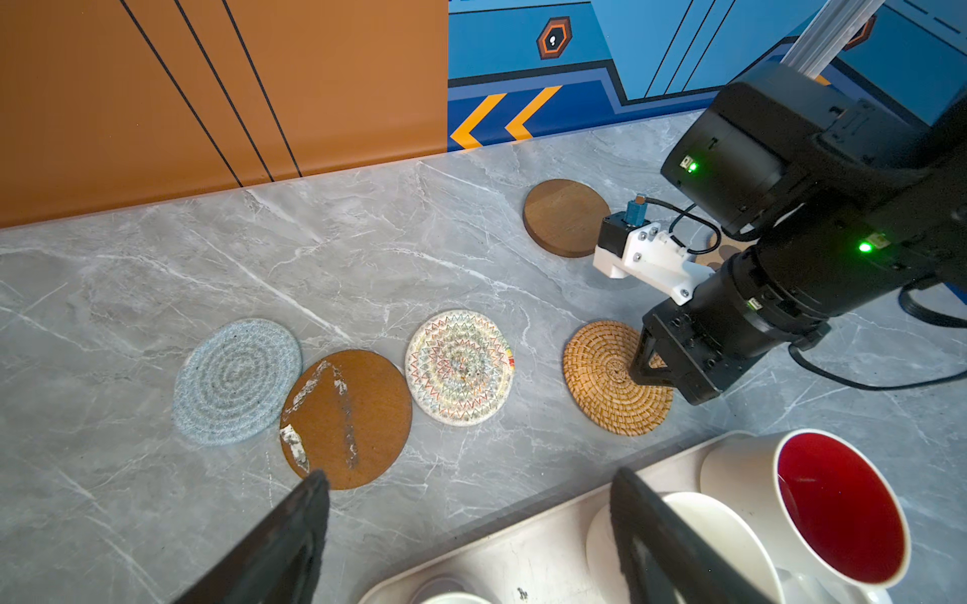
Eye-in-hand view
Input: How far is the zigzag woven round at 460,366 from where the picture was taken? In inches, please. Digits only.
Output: 12.8
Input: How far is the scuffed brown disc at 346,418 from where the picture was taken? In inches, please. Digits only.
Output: 11.5
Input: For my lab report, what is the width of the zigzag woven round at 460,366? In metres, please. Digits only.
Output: 0.102
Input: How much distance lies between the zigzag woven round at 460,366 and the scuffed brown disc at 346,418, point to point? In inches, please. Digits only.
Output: 4.2
